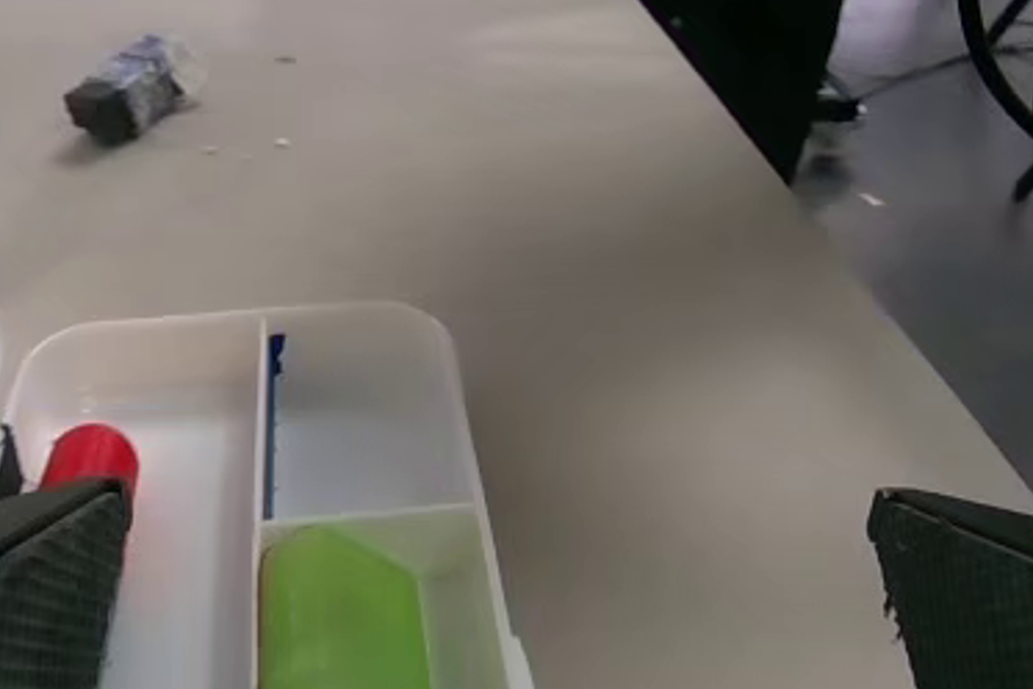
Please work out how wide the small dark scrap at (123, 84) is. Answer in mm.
24 mm
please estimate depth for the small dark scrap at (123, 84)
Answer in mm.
317 mm
